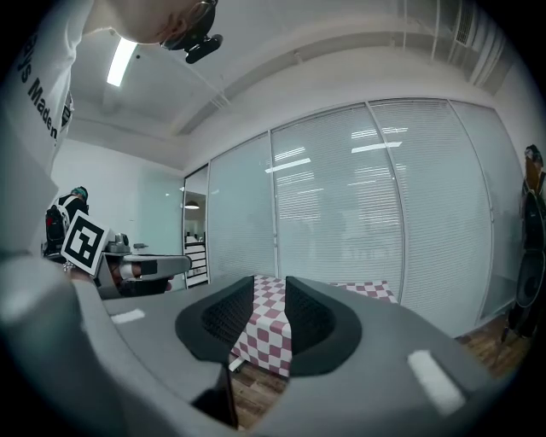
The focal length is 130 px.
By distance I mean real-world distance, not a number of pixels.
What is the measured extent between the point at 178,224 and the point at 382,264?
339.3 centimetres

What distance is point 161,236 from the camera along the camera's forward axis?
2.145 m

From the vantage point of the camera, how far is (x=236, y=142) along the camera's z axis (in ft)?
5.782

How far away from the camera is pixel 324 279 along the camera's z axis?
107.1 centimetres

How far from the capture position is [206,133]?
2.290 m

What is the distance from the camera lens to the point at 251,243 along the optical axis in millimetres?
1499

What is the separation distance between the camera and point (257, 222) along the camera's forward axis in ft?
4.853

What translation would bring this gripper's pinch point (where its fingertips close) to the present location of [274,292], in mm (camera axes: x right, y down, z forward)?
(29, 585, 894)

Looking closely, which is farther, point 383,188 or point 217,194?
point 217,194

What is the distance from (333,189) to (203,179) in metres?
2.303

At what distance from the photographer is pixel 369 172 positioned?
0.956m

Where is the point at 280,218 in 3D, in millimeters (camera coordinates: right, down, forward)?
(89, 13, 1340)

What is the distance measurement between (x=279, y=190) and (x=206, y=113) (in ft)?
8.874

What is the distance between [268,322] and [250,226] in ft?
3.456

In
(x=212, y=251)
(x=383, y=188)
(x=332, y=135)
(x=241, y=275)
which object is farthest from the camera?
(x=212, y=251)

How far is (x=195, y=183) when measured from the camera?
8.075ft

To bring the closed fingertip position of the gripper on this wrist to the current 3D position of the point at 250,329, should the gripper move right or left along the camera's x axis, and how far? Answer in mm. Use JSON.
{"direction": "left", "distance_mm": 126}

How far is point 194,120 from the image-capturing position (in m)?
2.353

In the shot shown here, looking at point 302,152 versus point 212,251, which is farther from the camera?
point 212,251

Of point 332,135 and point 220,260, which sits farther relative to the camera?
point 220,260

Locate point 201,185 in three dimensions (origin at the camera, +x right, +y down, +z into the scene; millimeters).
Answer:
(-1393, -622, 2357)

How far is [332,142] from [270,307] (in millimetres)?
1542

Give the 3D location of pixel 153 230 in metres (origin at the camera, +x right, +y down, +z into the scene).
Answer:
(-2.315, 0.260, 2.017)

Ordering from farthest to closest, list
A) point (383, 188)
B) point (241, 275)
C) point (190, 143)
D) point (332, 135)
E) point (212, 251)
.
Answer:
point (190, 143) > point (212, 251) > point (241, 275) > point (332, 135) > point (383, 188)

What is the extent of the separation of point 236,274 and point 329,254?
1.180 metres

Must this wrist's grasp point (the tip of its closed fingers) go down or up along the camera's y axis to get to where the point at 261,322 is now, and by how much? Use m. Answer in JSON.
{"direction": "down", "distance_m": 0.555}

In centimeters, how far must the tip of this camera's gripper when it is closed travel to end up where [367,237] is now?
117.0
